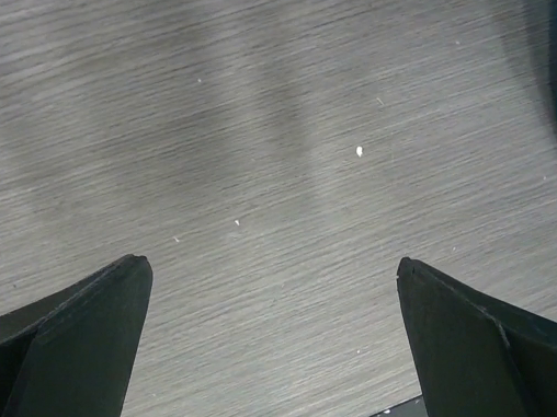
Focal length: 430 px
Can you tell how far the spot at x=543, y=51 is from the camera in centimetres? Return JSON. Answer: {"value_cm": 25.5}
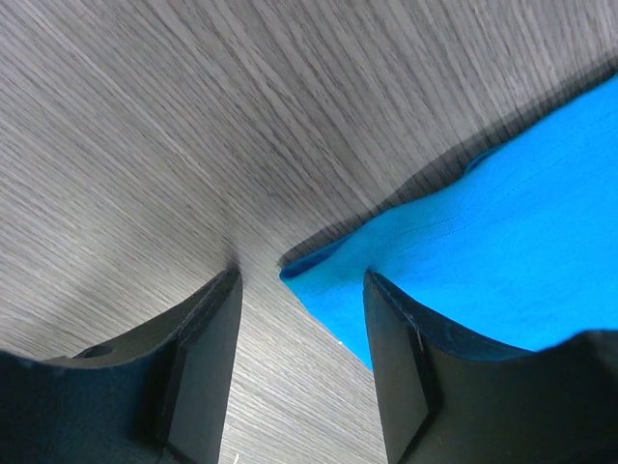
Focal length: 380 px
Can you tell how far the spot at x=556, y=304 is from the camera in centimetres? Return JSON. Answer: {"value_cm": 17.6}
